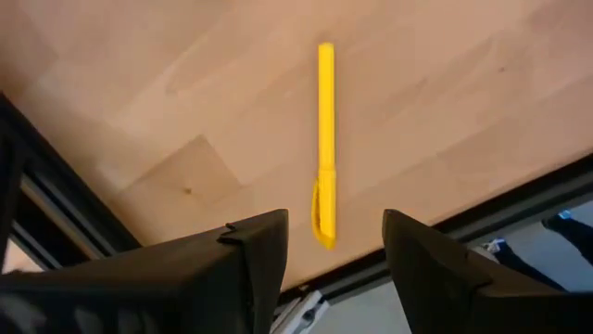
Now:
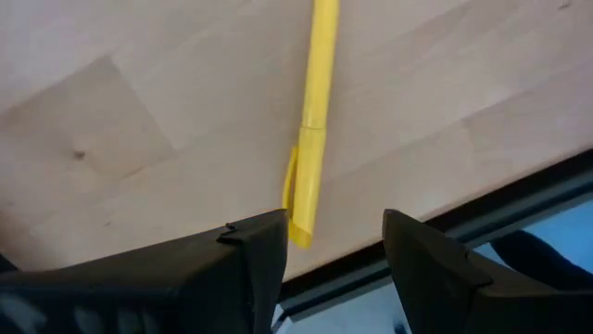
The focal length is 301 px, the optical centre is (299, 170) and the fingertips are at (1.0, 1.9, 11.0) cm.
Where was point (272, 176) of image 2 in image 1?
[305, 201]
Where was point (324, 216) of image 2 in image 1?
[344, 226]
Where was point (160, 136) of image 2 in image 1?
[234, 178]
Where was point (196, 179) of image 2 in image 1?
[257, 203]
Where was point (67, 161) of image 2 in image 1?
[181, 195]
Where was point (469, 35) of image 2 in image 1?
[433, 96]
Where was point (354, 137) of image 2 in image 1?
[358, 171]
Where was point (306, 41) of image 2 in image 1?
[316, 114]
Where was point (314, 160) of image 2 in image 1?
[330, 189]
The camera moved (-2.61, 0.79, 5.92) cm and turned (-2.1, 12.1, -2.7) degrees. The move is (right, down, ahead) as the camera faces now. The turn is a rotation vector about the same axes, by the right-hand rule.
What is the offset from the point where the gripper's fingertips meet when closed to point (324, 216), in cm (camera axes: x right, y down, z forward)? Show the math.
Match in image 1: (344, 226)
Lens distortion: small
Without the rotation = (344, 226) rotated by (2.1, -12.1, 2.7) degrees = (278, 215)
Parallax in x = 278 - 324 = -46 px
Pixels from centre = 278 - 299 = -21 px
Depth = (focal length * move right - pixels from centre * move ahead) / parallax = (301 * (-2.61) - (-21) * 5.92) / (-46) = (-785.61 - (-124.32)) / (-46) = -661.29 / (-46) = 14.4 cm
Right of the camera = (x - centre x) * depth / focal length = (324 - 299) * 14.4 / 301 = 1.2 cm
Down from the camera = (y - centre y) * depth / focal length = (216 - 170) * 14.4 / 301 = 2.2 cm
Offset = (right, down, depth) - fingertips = (1.2, 2.2, 14.4) - (1.0, 1.9, 11.0) = (0.2, 0.3, 3.4) cm
Between the fingers? no
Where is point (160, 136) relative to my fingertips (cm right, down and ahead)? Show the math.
Match in image 1: (234, 178)
Lens distortion: small
Without the rotation = (234, 178) rotated by (2.1, -12.1, 2.7) degrees = (163, 162)
Parallax in y = 162 - 136 = 26 px
Pixels from centre = 162 - 170 = -8 px
Depth = (focal length * move down - pixels from centre * move ahead) / parallax = (301 * 0.79 - (-8) * 5.92) / 26 = (237.79 - (-47.36)) / 26 = 285.15 / 26 = 11.0 cm
Right of the camera = (x - centre x) * depth / focal length = (160 - 299) * 11.0 / 301 = -5.1 cm
Down from the camera = (y - centre y) * depth / focal length = (136 - 170) * 11.0 / 301 = -1.2 cm
Offset = (right, down, depth) - fingertips = (-5.1, -1.2, 11.0) - (1.0, 1.9, 11.0) = (-6.1, -3.1, 0.0) cm
Between the fingers? no
